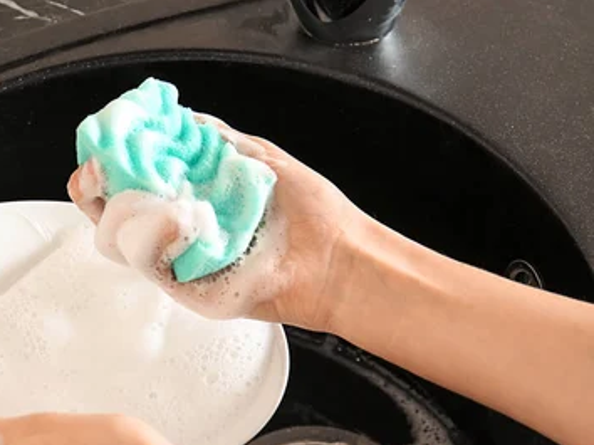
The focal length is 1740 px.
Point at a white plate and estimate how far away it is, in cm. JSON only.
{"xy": [0, 262], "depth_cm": 90.5}
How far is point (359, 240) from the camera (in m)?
0.820
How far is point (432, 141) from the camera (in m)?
0.942
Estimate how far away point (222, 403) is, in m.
0.839
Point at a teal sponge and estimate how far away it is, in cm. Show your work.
Pixel: (178, 168)
Opposite edges: (106, 106), (254, 235)
Span in pixels = √((254 - 106)² + (235 - 106)²) = 196 px
Physical span ≈ 9.0 cm
Distance = focal length × physical span / span in pixels = 1740 × 9.0 / 196 = 79.9 cm
